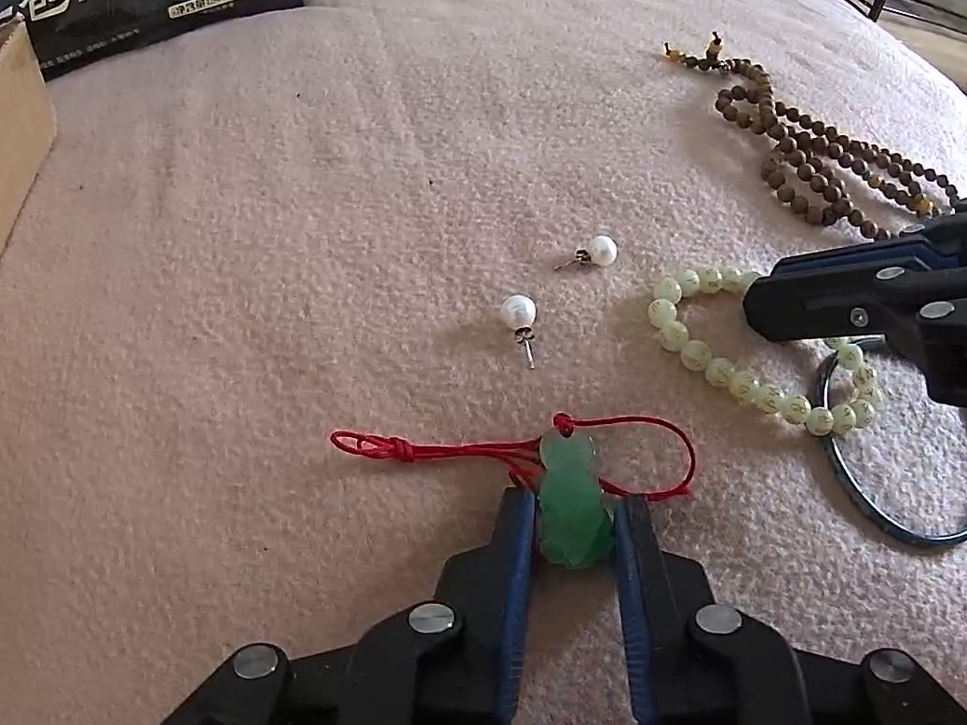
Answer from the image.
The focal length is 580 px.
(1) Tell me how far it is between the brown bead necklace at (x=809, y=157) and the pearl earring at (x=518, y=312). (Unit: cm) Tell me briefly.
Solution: 14.3 cm
